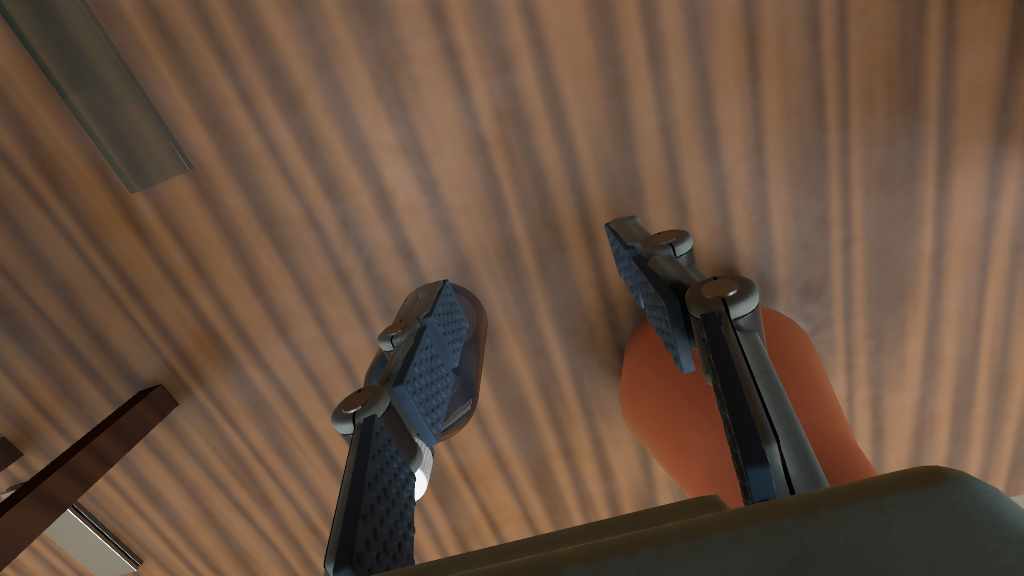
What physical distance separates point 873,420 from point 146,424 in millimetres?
621

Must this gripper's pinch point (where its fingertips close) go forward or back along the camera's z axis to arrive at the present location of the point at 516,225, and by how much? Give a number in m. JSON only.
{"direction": "forward", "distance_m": 0.149}

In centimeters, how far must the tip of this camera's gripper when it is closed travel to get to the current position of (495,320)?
18.4

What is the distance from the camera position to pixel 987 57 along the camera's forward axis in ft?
0.887

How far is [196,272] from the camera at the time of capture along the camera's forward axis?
0.337 meters

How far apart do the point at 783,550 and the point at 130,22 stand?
15.41 inches

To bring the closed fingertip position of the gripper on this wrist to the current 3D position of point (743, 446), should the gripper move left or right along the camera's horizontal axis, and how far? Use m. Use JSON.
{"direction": "right", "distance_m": 0.027}

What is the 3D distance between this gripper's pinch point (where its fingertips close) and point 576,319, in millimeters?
187

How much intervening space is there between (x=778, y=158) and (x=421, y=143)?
242 mm

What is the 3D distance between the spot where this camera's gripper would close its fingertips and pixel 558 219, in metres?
0.157

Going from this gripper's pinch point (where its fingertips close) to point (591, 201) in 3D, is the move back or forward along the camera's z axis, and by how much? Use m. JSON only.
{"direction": "forward", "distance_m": 0.141}

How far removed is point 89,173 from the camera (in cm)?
30.7

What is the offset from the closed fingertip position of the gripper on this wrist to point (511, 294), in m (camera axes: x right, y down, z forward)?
(-0.009, 0.002, 0.172)

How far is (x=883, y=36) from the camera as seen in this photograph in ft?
0.874

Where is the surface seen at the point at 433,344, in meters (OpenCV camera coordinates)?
(-0.027, 0.020, 0.152)

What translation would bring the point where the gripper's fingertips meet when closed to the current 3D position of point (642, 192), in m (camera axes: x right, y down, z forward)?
(0.083, -0.070, 0.138)

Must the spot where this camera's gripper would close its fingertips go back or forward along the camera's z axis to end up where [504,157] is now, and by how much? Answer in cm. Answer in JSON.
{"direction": "forward", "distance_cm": 12.9}

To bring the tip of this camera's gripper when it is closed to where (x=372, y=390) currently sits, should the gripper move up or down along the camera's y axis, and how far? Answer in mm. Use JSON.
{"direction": "down", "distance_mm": 26}

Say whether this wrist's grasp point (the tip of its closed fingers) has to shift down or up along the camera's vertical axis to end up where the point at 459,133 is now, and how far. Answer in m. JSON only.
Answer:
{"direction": "up", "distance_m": 0.106}

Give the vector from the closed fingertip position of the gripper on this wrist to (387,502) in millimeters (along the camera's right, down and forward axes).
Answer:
(-37, 45, -72)
